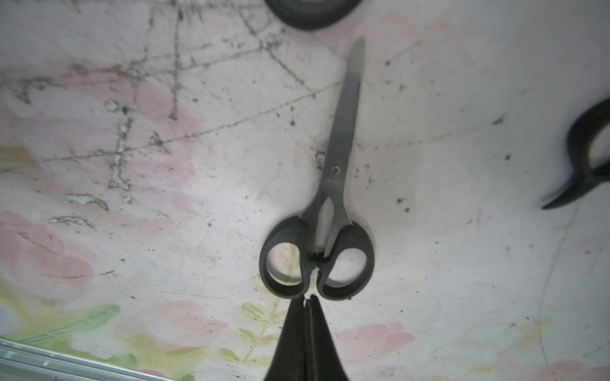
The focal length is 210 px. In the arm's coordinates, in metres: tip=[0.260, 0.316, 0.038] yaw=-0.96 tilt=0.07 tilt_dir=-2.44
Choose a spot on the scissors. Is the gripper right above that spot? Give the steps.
Scissors: pixel (295, 230)
Where the gripper would land: (303, 267)
Error right in the picture: about -0.004 m
Error up in the picture: about 0.024 m
Picture right, in the arm's axes = (cos(yaw), sin(yaw)) = (cos(-0.96), sin(-0.96)) = (0.574, -0.819)
Picture up, in the arm's axes = (-sin(yaw), cos(yaw)) = (0.819, 0.574)
Move = error right * picture right + error up * picture up = -0.004 * (0.574, -0.819) + 0.024 * (0.819, 0.574) = (0.017, 0.017) m
Goal = tip + move = (0.260, 0.316) + (0.017, 0.017) = (0.277, 0.333) m
Distance to move = sqrt(0.017^2 + 0.017^2) = 0.024 m
Lined up (within 0.02 m)? 0.024 >= 0.02, so no
